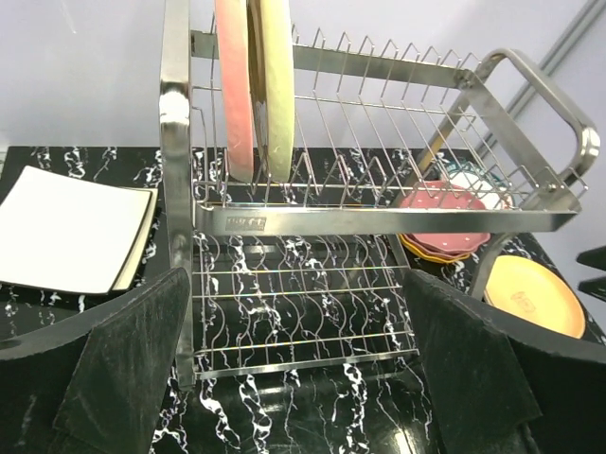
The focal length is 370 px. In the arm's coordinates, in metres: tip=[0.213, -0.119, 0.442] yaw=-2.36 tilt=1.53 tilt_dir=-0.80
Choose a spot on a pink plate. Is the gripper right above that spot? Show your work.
Pink plate: pixel (232, 23)
Going straight down, the gripper lands at: (227, 442)
Error right in the picture ≈ -0.046 m
Error up in the picture ≈ 0.129 m
Picture right, in the arm's axes = (cos(yaw), sin(yaw)) = (cos(-2.36), sin(-2.36)) = (-0.710, -0.704)
Picture up, in the arm's axes = (-sin(yaw), cos(yaw)) = (0.704, -0.710)
Move = error right × picture right + error up × picture up = -0.046 × (-0.710, -0.704) + 0.129 × (0.704, -0.710) = (0.123, -0.059) m
Goal = tip + move = (0.213, -0.119) + (0.123, -0.059) = (0.336, -0.178) m
Length of the move = √(0.123² + (-0.059)²) = 0.136 m
Lined up (within 0.02 m)? 0.136 ≥ 0.02, so no
